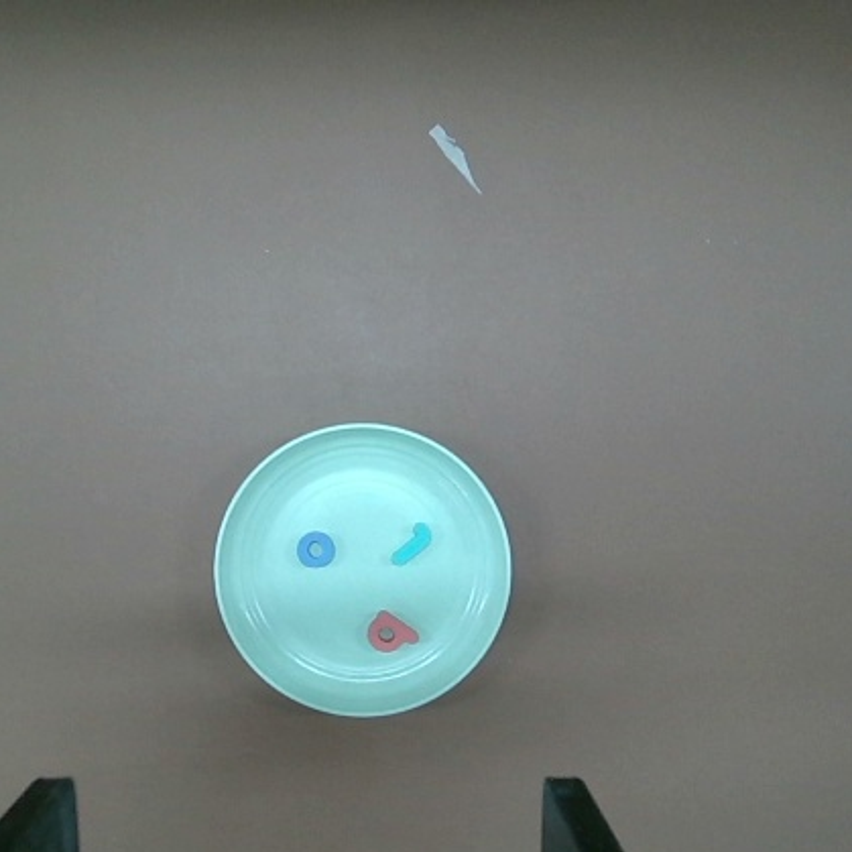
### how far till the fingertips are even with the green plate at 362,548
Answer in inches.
15.0 in

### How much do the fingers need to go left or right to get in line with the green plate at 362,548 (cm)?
1.0 cm right

